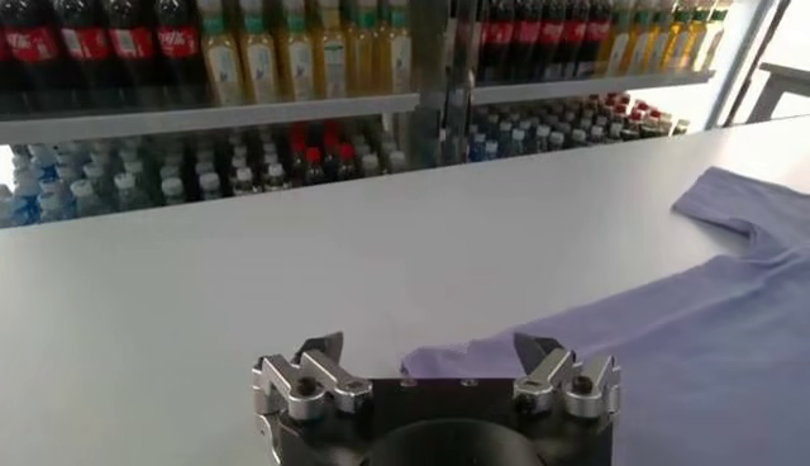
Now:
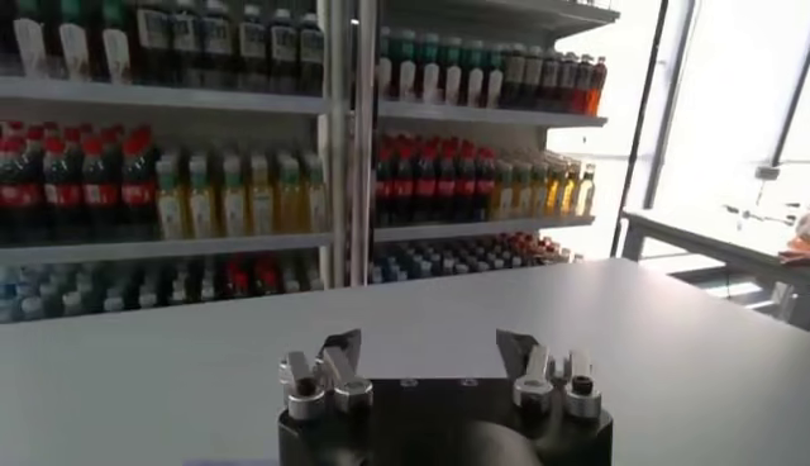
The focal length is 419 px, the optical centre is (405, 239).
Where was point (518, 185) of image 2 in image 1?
[635, 29]
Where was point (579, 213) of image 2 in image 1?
[697, 67]
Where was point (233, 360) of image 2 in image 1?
[428, 264]
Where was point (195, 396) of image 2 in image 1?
[411, 324]
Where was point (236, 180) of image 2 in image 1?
[300, 23]
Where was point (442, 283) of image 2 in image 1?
[624, 150]
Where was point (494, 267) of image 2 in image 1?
[591, 137]
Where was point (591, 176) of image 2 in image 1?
[723, 16]
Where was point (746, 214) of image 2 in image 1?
out of view
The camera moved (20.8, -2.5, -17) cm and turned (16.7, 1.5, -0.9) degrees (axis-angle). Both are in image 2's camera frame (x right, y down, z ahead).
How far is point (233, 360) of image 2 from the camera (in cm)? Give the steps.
In image 1: (428, 264)
Lens distortion: small
With the camera's turn undone = (428, 264) rotated by (-16.7, -1.5, 0.9) degrees = (417, 393)
Parallax in x = 417 - 233 = 184 px
Pixels from centre = 417 - 405 = 12 px
Depth = (focal length · move right - pixels from centre · move ahead) / parallax = (419 · 20.8 - 12 · (-17)) / 184 = (8715.2 - (-204)) / 184 = 8919.2 / 184 = 48.5 cm
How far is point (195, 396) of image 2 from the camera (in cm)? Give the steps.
In image 1: (411, 324)
Lens distortion: small
With the camera's turn undone = (411, 324) rotated by (-16.7, -1.5, 0.9) degrees = (397, 463)
Parallax in x = 397 - 195 = 202 px
Pixels from centre = 397 - 405 = -8 px
Depth = (focal length · move right - pixels from centre · move ahead) / parallax = (419 · 20.8 - (-8) · (-17)) / 202 = (8715.2 - 136) / 202 = 8579.2 / 202 = 42.5 cm
